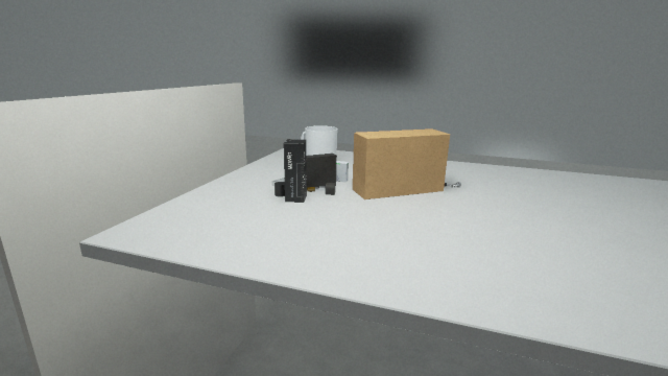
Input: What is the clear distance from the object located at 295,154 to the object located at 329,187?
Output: ~0.032 m
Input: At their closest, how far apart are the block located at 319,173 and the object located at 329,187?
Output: ~0.032 m
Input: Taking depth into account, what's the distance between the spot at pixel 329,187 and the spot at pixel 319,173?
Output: ~0.065 m
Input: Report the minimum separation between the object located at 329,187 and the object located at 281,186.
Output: ~0.078 m
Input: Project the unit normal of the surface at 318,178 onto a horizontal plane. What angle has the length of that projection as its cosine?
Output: ~0 deg
